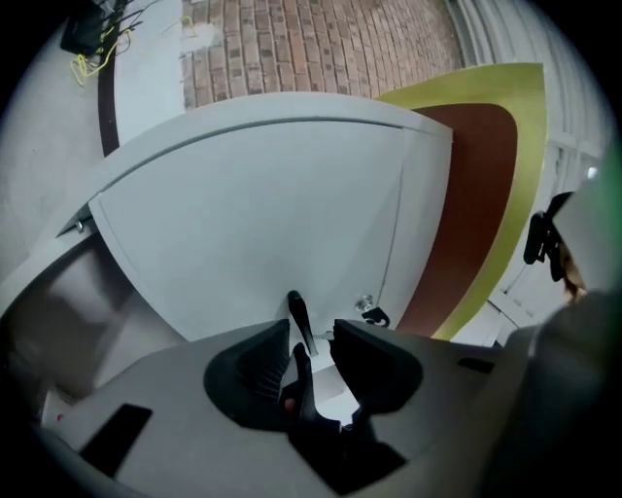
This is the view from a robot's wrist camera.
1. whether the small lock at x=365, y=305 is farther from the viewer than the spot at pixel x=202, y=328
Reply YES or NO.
YES
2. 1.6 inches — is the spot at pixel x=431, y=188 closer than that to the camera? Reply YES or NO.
NO
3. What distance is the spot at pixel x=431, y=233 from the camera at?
~12.9 centimetres
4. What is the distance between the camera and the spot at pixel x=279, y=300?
~9.8 centimetres
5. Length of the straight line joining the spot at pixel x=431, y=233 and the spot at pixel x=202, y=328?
~22.6 centimetres
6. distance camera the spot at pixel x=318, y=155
~6.2 centimetres
